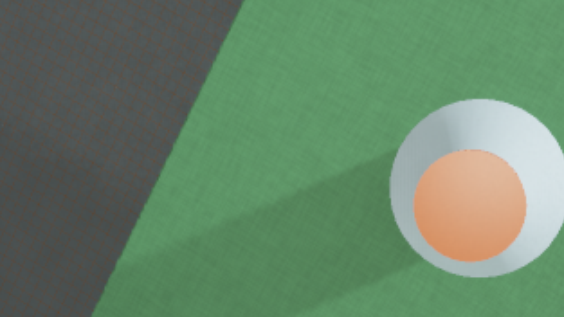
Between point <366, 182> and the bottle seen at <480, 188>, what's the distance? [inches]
about 8.3in
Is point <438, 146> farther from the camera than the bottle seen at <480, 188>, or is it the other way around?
point <438, 146>
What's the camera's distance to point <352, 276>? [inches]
about 15.0in
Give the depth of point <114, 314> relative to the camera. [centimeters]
about 43.3cm
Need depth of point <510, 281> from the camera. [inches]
about 13.8in
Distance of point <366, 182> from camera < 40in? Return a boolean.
true
